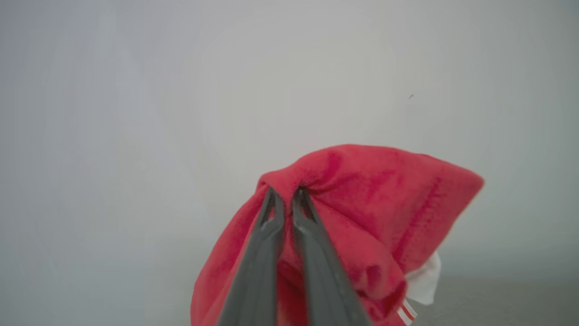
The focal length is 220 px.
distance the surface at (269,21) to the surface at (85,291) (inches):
24.9
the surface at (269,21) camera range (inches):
15.8
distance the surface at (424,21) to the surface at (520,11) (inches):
5.3
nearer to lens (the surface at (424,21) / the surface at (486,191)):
surface at (424,21)
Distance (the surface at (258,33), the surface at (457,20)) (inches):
13.2
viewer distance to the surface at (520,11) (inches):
11.8
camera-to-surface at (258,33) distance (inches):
16.5
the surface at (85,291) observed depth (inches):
16.3
